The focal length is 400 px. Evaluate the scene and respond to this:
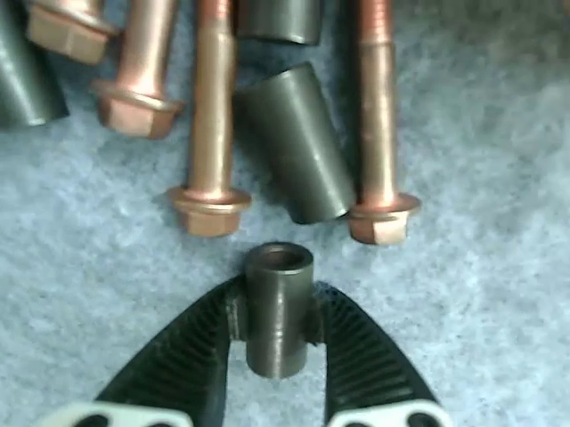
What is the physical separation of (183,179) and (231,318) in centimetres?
3.8

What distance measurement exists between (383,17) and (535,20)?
0.03m

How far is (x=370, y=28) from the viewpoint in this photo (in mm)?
80

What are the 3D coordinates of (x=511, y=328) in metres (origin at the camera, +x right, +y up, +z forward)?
(0.061, -0.032, 0.113)

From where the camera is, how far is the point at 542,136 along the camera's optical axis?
0.303 feet

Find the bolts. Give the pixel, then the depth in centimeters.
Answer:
[212, 116], 8.4 centimeters

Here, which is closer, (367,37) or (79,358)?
(367,37)

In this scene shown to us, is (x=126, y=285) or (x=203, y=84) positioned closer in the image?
(x=203, y=84)

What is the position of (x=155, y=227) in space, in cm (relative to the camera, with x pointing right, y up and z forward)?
(-3.6, -0.3, 10.2)

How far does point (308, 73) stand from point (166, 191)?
0.04 meters

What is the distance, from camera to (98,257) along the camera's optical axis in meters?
0.11

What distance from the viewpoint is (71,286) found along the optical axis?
110 millimetres

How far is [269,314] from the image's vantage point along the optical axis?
101 millimetres

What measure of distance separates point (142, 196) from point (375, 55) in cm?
6.3

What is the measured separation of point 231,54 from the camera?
0.270ft

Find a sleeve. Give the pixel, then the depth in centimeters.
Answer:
(278, 267), 9.8 centimeters

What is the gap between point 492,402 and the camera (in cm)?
12.4

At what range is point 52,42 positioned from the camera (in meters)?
0.07

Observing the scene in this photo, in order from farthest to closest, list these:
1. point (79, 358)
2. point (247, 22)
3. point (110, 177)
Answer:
point (79, 358) > point (110, 177) > point (247, 22)
